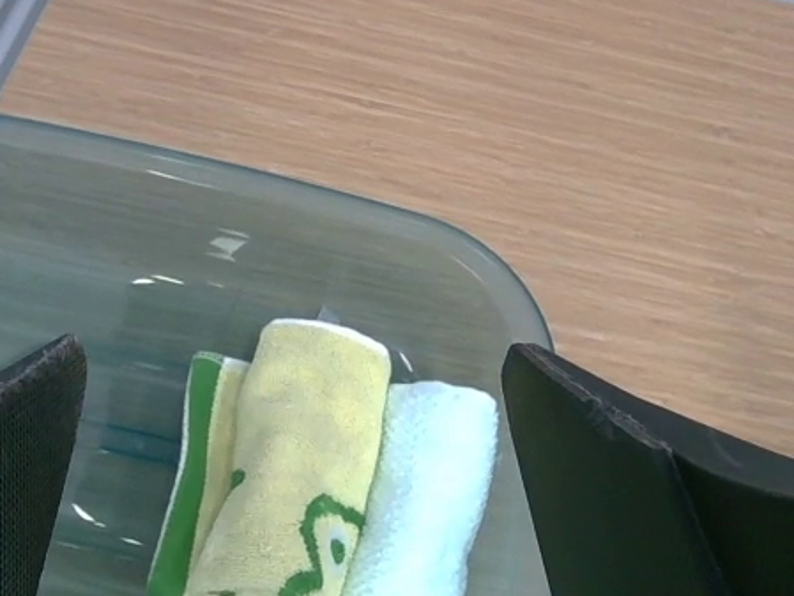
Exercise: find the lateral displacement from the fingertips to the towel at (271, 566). 1.4 cm left, approximately.
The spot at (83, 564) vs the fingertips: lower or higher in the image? In the image, the spot at (83, 564) appears lower than the fingertips.
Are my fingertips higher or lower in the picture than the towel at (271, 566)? In the picture, the fingertips appear higher than the towel at (271, 566).
